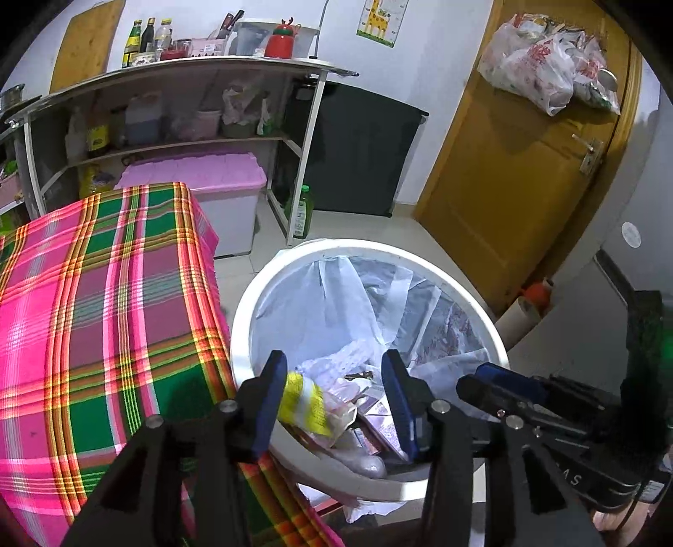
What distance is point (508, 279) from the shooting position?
100.3 centimetres

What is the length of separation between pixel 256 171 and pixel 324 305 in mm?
701

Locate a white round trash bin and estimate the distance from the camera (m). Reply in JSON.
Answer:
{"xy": [484, 320], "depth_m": 0.232}

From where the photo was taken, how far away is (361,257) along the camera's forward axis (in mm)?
277

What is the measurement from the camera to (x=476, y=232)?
45.13 inches

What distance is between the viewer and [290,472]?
0.393 feet

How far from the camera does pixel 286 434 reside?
12.5cm

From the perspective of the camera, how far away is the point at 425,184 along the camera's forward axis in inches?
55.66

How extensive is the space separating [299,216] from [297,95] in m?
0.556

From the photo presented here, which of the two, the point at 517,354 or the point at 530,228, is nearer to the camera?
the point at 517,354

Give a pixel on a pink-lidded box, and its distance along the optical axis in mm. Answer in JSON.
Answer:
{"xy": [198, 181], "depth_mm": 677}

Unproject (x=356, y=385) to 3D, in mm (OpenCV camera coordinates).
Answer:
(23, 91, 233)

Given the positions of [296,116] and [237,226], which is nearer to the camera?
[237,226]

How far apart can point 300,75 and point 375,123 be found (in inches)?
16.82

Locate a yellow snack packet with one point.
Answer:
(305, 402)

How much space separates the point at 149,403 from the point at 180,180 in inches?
30.66

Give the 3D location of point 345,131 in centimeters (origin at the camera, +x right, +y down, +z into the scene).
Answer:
(6.2, -73.6, 104.4)

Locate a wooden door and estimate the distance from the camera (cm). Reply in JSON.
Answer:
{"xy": [526, 168], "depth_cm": 80.8}

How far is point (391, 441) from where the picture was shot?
0.184 metres

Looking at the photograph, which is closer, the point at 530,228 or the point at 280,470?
the point at 280,470

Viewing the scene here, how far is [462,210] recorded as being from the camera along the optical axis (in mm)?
1211
